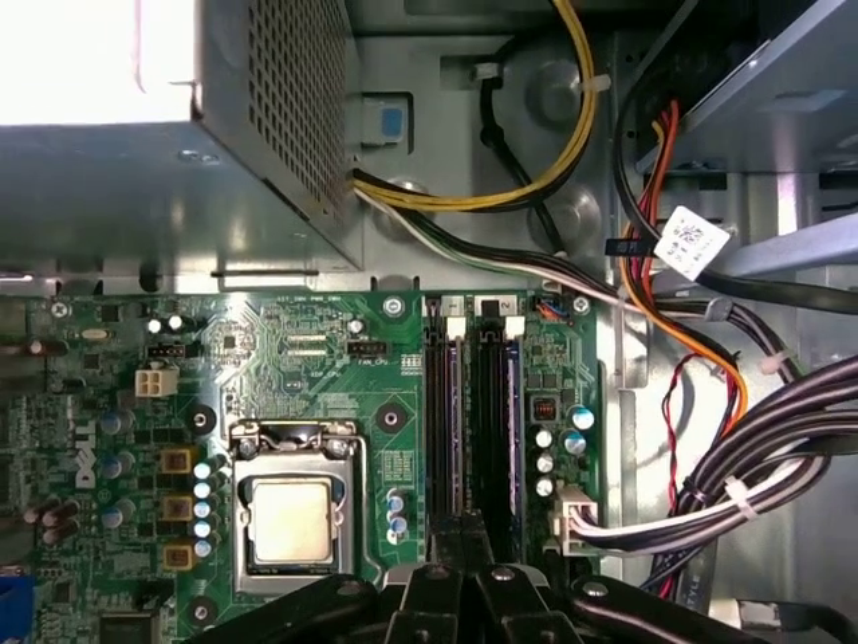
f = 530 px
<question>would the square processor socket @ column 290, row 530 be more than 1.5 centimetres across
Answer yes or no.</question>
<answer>Yes.</answer>
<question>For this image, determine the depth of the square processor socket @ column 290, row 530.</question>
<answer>Estimated at 20.0 centimetres.</answer>
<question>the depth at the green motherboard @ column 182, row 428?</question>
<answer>Maybe 20.6 centimetres.</answer>
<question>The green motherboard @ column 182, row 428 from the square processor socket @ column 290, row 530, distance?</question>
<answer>Just about 5.8 centimetres.</answer>
